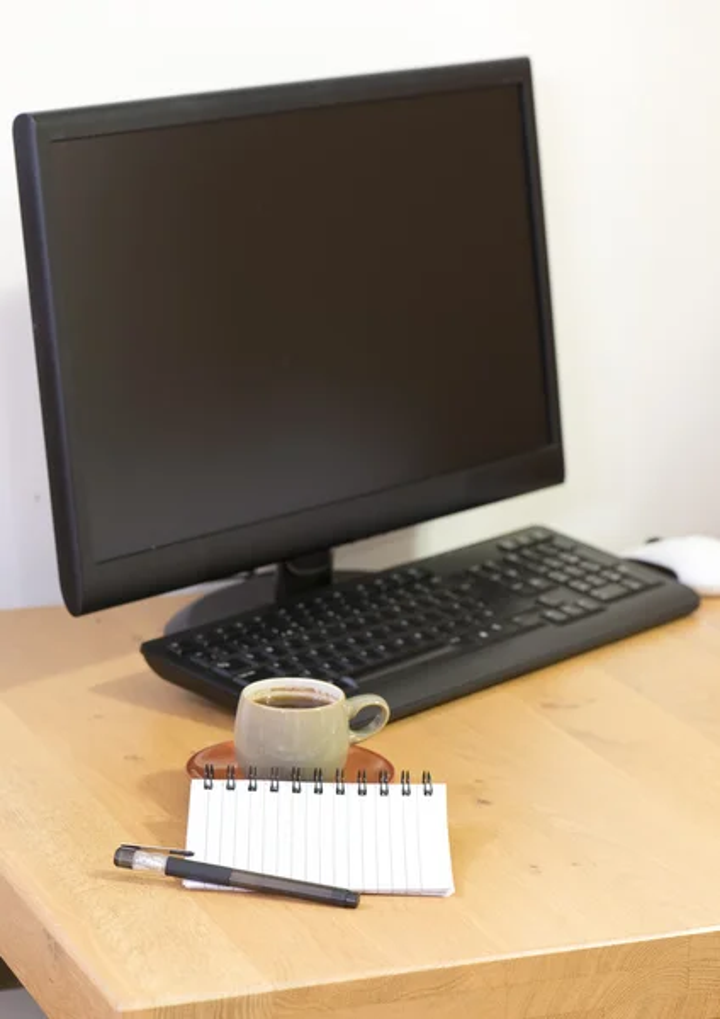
Prompt: Which is farther from the spot the photo was taken from, the black pen or the black keyboard?
Options: the black keyboard | the black pen
Response: the black keyboard

Prompt: What is the true length of the spiral binding wire, not its size in pixels?
Options: 0.25 m | 0.13 m | 0.07 m | 0.46 m
Response: 0.13 m

Prompt: I'm trying to tell which is farther from the camera, the computer monitor or the lined notepad page.
Options: the computer monitor | the lined notepad page
Response: the computer monitor

Prompt: Need the bigger of the round saucer and the lined notepad page.
Options: the lined notepad page | the round saucer
Response: the lined notepad page

Prompt: Determine the length of the black pen.
Options: 0.07 m | 0.26 m | 0.14 m
Response: 0.14 m

